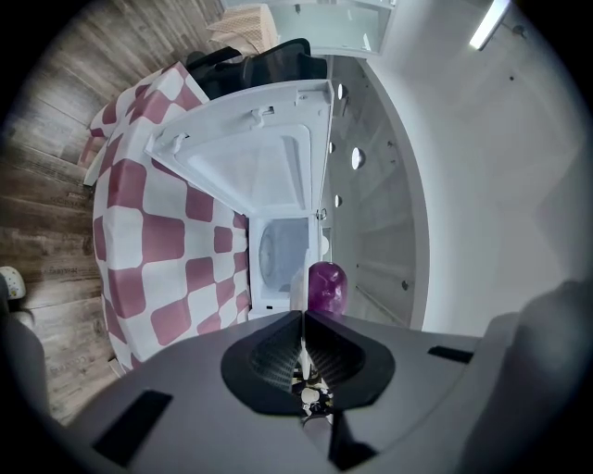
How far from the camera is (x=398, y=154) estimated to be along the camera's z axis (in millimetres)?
2397

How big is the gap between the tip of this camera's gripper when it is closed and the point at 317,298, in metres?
0.009

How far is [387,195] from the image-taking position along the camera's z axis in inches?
120.40

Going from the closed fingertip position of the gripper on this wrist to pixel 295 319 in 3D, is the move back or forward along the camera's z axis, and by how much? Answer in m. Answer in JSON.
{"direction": "back", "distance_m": 0.020}

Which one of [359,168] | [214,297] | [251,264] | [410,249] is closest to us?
[214,297]

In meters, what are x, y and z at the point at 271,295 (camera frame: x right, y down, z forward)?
(-0.091, 0.199, 0.465)

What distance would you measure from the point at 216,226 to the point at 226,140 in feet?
0.763

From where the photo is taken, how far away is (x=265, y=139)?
0.455ft

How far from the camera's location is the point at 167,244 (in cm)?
17.5

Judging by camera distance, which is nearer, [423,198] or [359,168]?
[423,198]

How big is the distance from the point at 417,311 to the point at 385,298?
2233mm

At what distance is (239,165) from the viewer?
18.4cm

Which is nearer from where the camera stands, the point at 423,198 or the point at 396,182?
the point at 423,198

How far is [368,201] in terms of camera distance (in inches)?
156.14

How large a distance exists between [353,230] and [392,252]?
1997 mm

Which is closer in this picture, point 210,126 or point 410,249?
point 210,126

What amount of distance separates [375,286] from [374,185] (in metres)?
2.869

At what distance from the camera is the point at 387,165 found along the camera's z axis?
2847 mm

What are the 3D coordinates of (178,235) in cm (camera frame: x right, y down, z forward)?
(-20.6, -0.6, 19.9)

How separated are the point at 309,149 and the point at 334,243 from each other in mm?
5032

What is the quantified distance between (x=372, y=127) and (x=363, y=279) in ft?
14.996

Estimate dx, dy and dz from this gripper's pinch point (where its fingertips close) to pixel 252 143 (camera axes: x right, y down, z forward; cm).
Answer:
(-6.2, -16.8, 3.5)

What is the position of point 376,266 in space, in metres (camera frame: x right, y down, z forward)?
(2.214, 0.767, 3.609)

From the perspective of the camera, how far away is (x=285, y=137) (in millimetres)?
137

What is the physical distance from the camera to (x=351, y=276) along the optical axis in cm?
485.4

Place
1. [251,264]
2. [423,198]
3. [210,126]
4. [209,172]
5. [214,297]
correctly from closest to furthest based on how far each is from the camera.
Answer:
[210,126] < [209,172] < [214,297] < [251,264] < [423,198]

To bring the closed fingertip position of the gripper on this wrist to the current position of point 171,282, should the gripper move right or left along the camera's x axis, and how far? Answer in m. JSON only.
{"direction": "left", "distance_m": 0.213}
